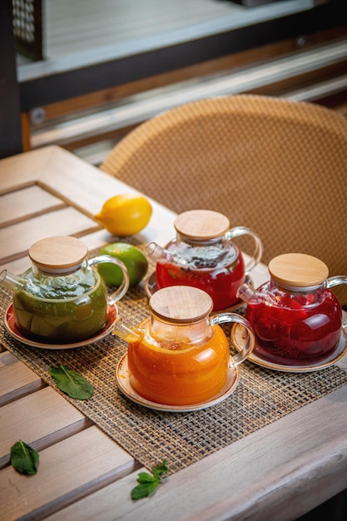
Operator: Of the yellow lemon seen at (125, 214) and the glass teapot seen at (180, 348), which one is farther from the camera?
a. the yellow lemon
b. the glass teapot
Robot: a. the yellow lemon
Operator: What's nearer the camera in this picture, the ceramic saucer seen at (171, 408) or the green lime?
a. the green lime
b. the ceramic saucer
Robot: b. the ceramic saucer
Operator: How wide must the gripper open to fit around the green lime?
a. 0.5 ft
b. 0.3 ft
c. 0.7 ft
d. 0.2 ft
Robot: d. 0.2 ft
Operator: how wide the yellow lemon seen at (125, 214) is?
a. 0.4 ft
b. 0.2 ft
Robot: b. 0.2 ft
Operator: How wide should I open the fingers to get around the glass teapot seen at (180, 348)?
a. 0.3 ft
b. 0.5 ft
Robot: b. 0.5 ft
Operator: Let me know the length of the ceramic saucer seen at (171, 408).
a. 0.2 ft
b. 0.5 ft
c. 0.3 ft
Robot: b. 0.5 ft
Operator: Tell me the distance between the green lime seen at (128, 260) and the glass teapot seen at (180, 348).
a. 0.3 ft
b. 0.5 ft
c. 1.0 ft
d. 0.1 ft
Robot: c. 1.0 ft
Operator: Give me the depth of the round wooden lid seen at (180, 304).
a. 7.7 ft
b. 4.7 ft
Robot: b. 4.7 ft
